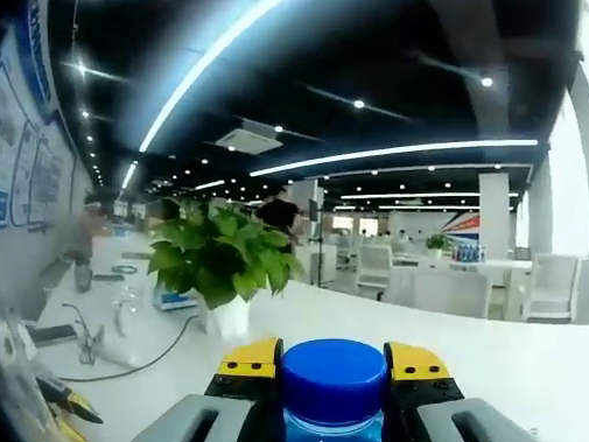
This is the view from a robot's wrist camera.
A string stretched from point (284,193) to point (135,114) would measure 333.5 centimeters.
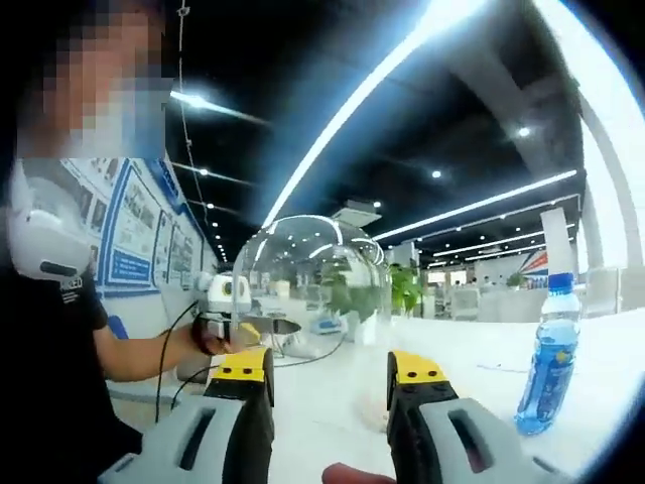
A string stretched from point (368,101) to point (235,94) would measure 151.8 centimeters.
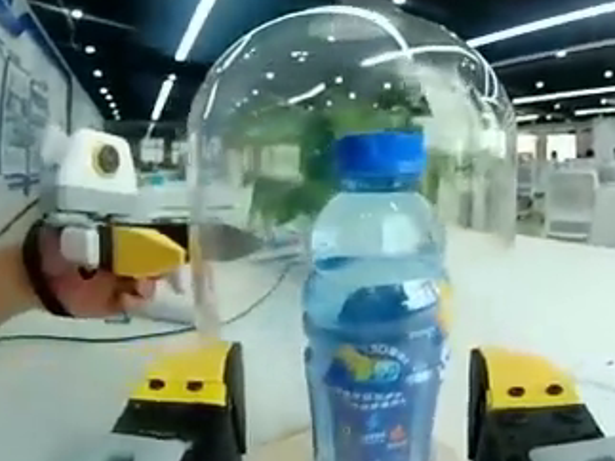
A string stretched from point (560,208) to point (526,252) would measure 204.3 centimeters.
